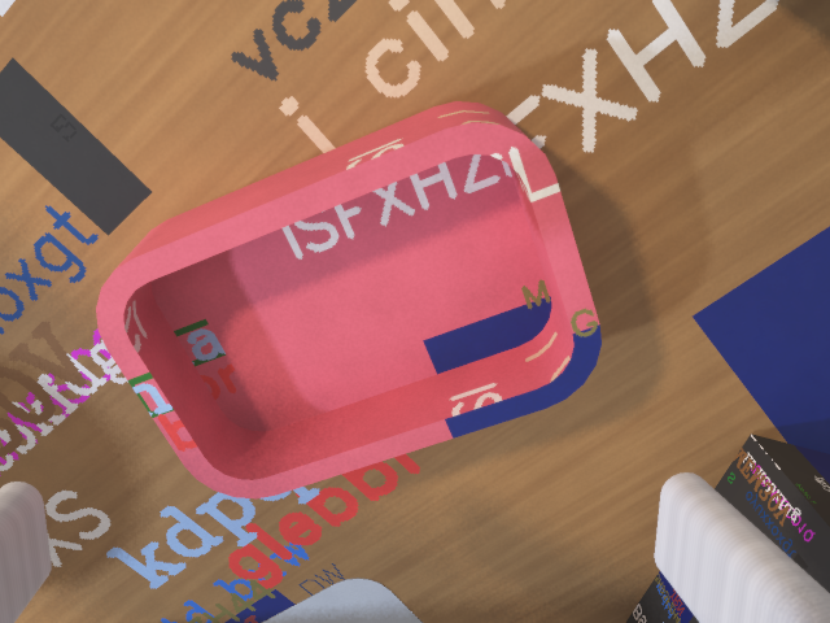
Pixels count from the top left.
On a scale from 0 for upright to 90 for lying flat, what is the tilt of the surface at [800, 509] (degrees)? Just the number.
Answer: 0
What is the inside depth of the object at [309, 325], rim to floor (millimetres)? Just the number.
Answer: 21
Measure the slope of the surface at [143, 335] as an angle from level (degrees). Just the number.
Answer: 90
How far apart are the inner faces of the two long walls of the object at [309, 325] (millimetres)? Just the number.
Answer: 59
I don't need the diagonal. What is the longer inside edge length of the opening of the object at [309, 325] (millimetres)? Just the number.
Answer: 95
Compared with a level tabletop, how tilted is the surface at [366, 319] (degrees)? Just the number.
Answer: 0
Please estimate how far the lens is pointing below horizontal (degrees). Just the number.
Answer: 64
